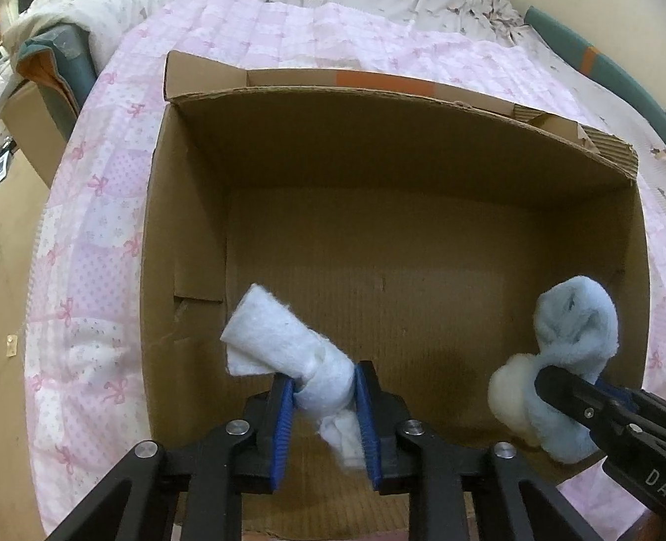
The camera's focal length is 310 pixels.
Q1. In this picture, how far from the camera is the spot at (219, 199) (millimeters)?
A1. 174 millimeters

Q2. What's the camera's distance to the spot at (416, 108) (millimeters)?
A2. 112 millimeters

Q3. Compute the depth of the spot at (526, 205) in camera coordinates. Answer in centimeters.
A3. 21.1 centimeters

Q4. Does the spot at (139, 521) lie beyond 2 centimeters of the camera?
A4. yes

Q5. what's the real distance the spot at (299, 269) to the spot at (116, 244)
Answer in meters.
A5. 0.175 meters

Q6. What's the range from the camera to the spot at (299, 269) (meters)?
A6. 0.199 meters

